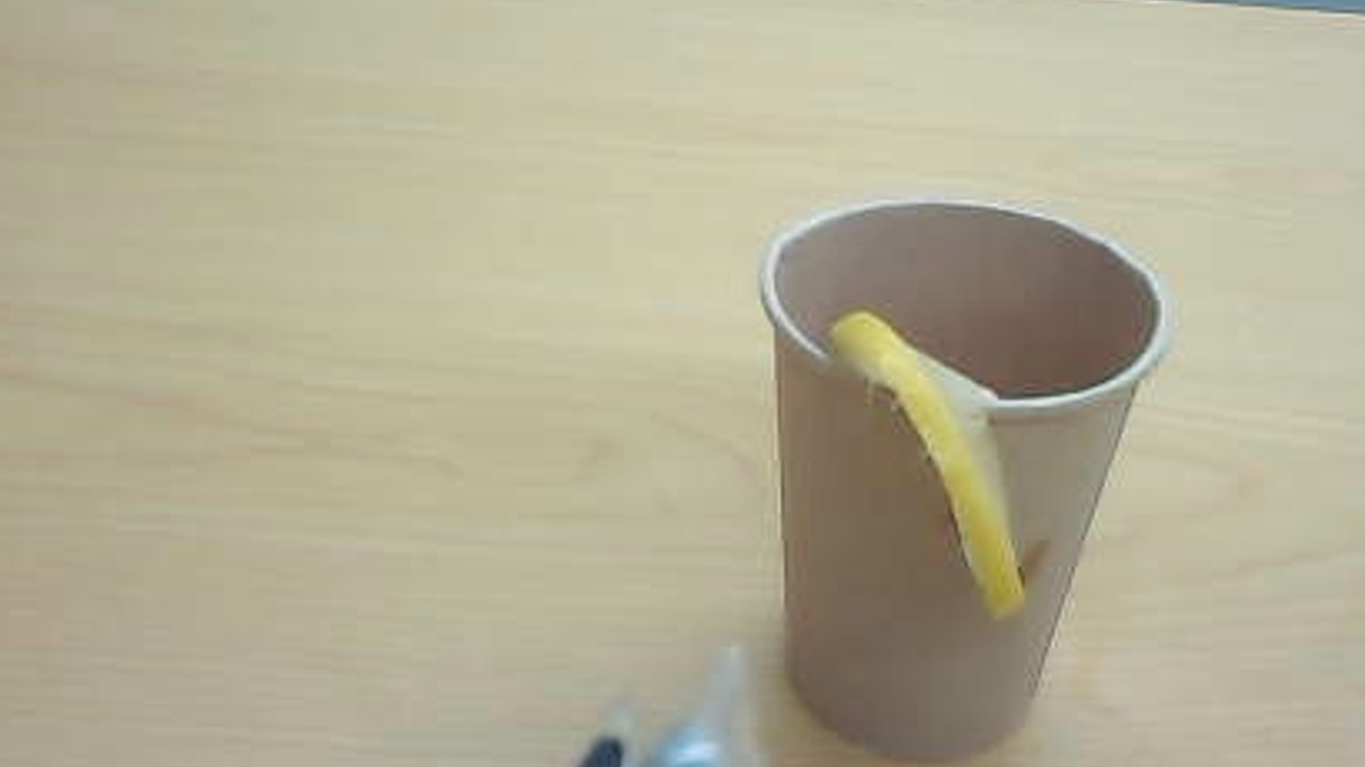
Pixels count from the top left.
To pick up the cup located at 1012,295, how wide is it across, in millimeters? 60 millimeters
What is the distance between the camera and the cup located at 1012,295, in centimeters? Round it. 32 centimeters
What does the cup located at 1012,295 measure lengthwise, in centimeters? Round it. 11 centimeters
